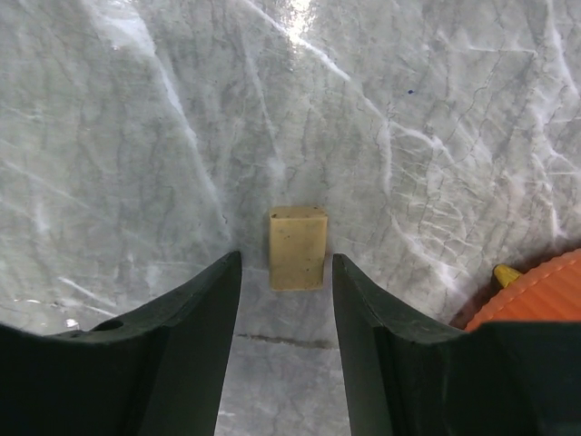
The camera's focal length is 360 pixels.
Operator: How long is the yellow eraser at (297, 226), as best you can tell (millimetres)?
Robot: 34 millimetres
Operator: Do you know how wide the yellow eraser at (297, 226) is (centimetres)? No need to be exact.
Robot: 2 centimetres
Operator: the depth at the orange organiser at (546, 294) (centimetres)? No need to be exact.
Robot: 14 centimetres
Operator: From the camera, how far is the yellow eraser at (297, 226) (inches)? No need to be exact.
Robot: 5 inches
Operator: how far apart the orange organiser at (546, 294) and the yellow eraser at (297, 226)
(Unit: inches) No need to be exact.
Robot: 4 inches
